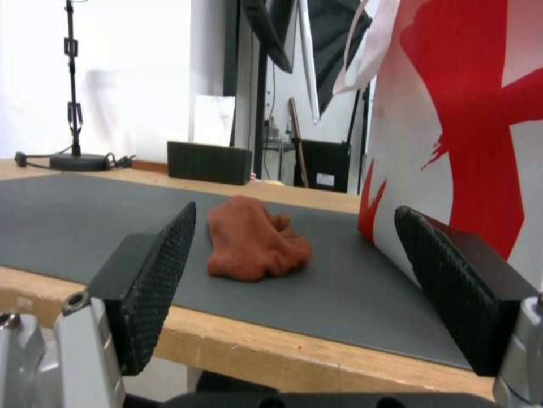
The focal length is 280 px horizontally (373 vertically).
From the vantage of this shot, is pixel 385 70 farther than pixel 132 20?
No

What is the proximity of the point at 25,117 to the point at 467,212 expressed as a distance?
133.6 cm

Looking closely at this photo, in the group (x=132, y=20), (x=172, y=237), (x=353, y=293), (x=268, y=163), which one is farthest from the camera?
(x=268, y=163)

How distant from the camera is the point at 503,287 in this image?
0.083m

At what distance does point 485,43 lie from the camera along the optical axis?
218mm

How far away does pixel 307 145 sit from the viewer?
2.851 metres

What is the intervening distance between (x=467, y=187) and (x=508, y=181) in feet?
0.112

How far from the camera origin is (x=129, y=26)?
2.927 feet

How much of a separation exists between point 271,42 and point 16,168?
0.974 meters

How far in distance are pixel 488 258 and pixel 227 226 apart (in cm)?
25.8

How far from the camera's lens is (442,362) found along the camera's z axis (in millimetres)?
200

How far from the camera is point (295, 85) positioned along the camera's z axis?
2717 millimetres

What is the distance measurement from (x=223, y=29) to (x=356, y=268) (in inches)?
39.40

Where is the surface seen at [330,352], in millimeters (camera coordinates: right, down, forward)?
(42, 80, 202)

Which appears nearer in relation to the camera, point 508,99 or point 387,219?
point 508,99

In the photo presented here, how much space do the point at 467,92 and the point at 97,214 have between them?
48.5 cm

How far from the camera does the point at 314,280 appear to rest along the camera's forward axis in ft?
0.973

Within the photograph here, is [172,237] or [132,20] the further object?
[132,20]

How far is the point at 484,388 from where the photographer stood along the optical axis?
7.24 inches

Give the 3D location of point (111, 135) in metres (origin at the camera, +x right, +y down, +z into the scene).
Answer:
(-0.562, -0.185, 0.954)

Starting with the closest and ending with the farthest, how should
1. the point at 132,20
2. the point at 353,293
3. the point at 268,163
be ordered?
the point at 353,293 → the point at 132,20 → the point at 268,163

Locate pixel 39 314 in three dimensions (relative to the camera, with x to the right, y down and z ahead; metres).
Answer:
(-0.191, 0.066, 0.224)

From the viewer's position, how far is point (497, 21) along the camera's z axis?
0.687 feet
